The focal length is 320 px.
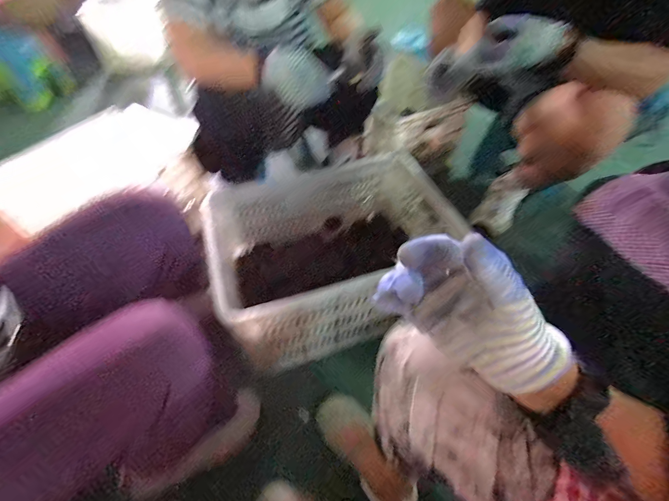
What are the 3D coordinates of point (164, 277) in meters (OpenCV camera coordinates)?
(-0.333, 0.053, 0.625)

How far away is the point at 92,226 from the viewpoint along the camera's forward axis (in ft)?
1.738

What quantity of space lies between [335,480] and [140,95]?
2295mm

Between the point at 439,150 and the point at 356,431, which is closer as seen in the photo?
the point at 356,431

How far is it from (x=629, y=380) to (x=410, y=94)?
1353 millimetres

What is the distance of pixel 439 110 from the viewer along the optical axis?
1124 mm

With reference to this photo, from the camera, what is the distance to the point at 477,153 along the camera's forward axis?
114.5cm

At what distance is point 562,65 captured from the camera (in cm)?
69.1

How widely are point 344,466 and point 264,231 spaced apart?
0.584 metres

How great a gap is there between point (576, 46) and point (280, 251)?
785mm

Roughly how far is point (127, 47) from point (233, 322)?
1998 mm

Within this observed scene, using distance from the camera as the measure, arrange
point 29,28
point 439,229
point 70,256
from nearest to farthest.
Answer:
point 70,256
point 439,229
point 29,28

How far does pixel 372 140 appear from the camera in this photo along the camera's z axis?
43.89 inches

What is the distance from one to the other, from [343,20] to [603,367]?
0.993m

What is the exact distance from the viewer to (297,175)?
1176 millimetres

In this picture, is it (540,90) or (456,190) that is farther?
(456,190)

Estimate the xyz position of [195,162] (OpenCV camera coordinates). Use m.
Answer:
(-0.401, -0.253, 0.917)

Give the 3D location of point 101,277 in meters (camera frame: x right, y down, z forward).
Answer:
(-0.403, 0.047, 0.552)

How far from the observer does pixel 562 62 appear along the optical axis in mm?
679

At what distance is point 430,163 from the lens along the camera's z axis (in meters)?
1.312

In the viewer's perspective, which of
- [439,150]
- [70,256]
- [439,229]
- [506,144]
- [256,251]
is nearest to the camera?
[70,256]

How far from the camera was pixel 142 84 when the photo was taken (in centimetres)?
194.7
